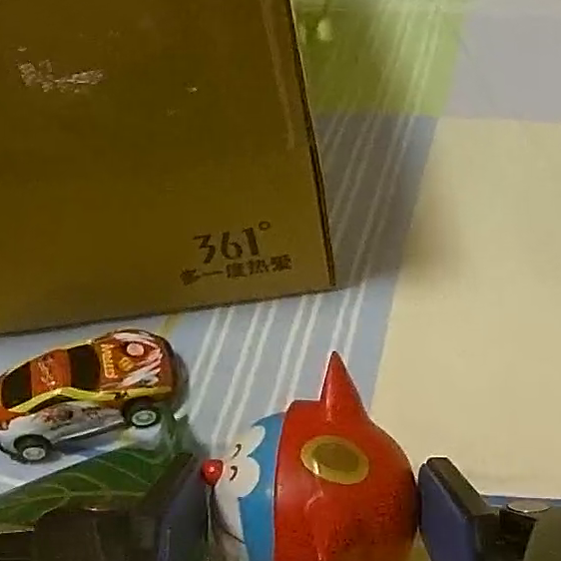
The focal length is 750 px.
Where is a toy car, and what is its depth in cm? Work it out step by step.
Pixel: (117, 377)
Edge pixels: (68, 348), (94, 432)
Span in the image = √((94 − 68)² + (432 − 348)²) = 88 px
Real span ≈ 2.8 cm
Depth = focal length × real span / span in the image = 750 × 2.8 / 88 = 23.9 cm
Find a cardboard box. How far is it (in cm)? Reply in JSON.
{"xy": [6, 93], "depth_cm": 18.2}
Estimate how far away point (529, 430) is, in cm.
21.1
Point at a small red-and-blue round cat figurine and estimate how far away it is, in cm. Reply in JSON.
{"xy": [311, 499], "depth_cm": 12.3}
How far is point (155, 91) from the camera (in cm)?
18.8
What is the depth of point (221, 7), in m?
0.171
